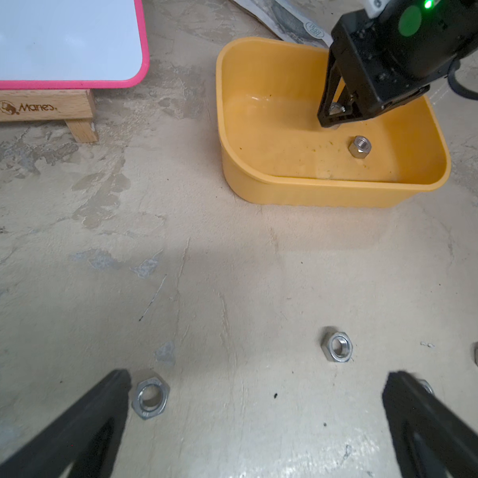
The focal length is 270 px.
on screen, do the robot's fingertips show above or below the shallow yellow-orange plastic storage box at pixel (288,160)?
below

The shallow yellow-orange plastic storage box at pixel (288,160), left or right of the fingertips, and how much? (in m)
0.027 metres right

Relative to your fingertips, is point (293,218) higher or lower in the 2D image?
higher

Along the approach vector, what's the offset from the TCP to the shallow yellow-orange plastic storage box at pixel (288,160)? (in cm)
24.4 centimetres

